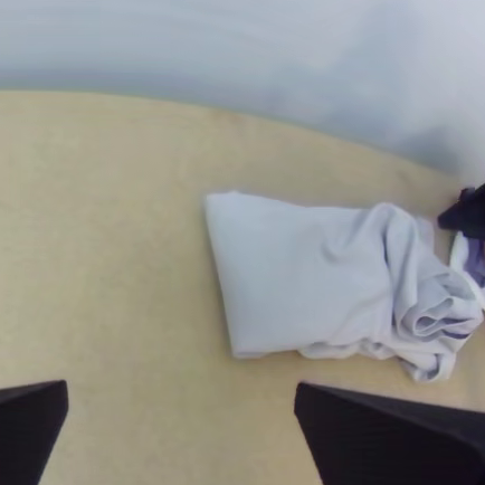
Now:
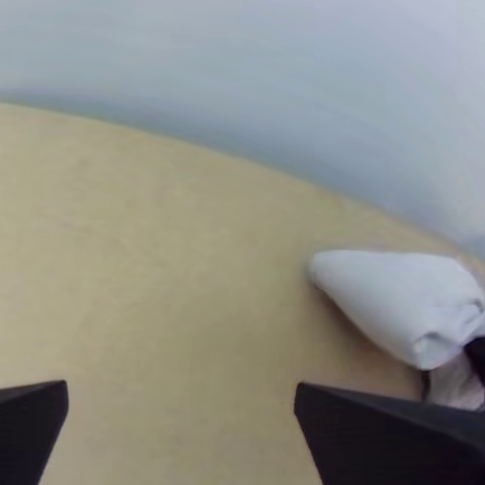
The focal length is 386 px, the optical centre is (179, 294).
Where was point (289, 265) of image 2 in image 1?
[189, 192]
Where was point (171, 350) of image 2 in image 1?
[71, 299]
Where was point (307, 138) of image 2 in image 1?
[195, 63]
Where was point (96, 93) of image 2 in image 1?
out of view
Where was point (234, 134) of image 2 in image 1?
[117, 75]
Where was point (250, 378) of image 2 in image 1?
[160, 313]
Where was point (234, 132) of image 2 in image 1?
[117, 73]
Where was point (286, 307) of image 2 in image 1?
[190, 235]
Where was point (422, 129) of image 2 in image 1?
[318, 33]
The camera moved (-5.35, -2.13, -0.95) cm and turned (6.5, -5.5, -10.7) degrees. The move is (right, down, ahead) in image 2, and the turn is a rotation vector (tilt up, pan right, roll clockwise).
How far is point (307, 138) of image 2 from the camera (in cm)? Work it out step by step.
Same point in image 1: (195, 63)
Lens distortion: too large to triangulate
Depth ~ 42.4 cm
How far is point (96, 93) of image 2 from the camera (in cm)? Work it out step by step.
Same point in image 1: out of view, so can't triangulate
Depth ~ 37.8 cm
